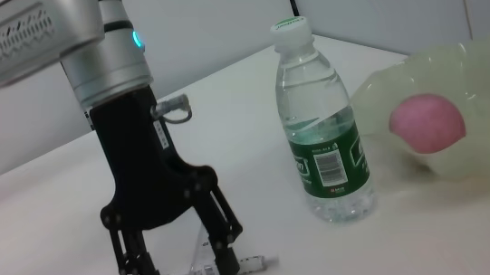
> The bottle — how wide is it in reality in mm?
58 millimetres.
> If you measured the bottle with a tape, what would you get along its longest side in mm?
182 millimetres.
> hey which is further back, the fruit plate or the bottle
The fruit plate.
